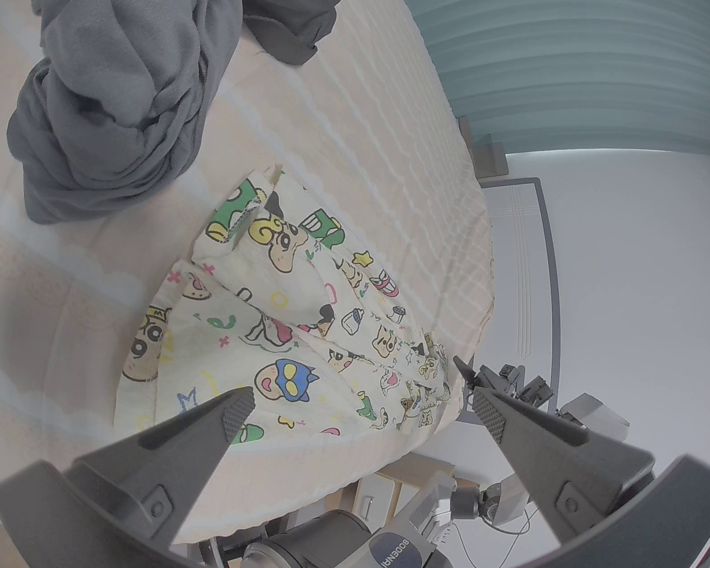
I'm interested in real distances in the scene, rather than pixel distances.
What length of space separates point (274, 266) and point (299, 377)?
0.333ft

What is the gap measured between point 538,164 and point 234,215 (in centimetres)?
193.7

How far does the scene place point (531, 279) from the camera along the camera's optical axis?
1.05 metres

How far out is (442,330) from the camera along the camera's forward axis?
0.60 m

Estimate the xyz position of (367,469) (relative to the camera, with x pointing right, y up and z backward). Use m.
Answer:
(0.018, -0.296, -0.311)

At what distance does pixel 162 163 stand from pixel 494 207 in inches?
64.58

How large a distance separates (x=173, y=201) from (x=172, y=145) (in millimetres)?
35

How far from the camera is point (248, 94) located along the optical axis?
146mm

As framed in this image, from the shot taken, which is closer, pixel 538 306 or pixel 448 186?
pixel 448 186

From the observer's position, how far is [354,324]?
246mm

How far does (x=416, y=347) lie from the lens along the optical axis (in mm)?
352

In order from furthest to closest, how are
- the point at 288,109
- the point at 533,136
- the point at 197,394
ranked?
1. the point at 533,136
2. the point at 288,109
3. the point at 197,394

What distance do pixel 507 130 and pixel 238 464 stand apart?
6.775 feet

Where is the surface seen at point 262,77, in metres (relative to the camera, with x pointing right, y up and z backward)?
(-0.083, 0.179, -0.152)

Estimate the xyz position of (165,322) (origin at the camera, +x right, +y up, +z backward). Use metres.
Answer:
(-0.109, -0.022, -0.111)

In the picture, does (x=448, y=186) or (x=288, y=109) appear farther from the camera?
(x=448, y=186)

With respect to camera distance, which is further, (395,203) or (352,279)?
(395,203)

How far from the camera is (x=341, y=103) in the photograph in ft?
0.80

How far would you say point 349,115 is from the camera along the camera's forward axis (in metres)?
0.26

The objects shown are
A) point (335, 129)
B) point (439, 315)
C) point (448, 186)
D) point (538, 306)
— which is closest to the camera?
point (335, 129)

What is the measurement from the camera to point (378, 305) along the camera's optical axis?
27.7 cm

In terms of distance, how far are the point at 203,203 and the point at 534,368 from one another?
1297 mm

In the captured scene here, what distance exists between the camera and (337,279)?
0.21 m
